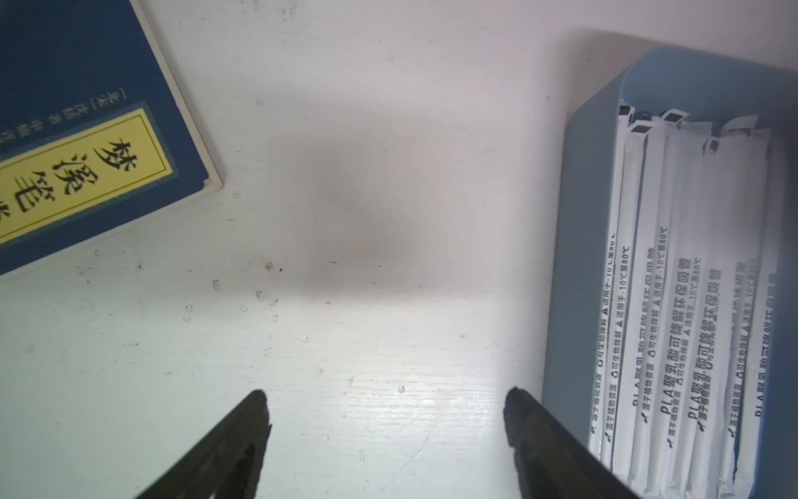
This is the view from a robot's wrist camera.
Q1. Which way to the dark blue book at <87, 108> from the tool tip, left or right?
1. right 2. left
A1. 2.

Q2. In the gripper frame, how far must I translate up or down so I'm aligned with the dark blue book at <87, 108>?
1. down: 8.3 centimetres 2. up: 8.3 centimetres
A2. 2.

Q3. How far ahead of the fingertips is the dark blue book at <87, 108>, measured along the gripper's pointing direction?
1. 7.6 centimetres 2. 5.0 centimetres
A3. 1.

